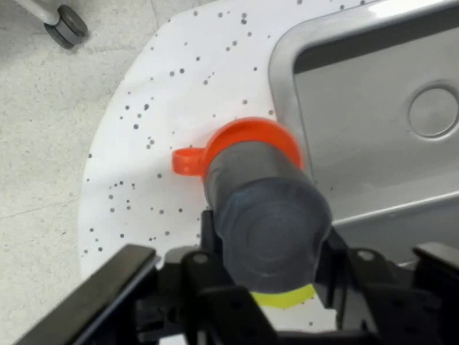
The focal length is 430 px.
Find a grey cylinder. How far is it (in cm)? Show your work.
Position in the image: (266, 202)
Edge pixels: (215, 230), (325, 200)
Apparent size = sqrt((325 - 215)^2 + (230 - 200)^2) = 114 px
Actual size: about 4.0 cm
Distance from the camera = focal length * actual size / apparent size = 430 * 4.0 / 114 = 15.1 cm
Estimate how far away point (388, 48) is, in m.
0.313
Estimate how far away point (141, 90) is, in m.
0.271
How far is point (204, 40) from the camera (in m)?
0.260
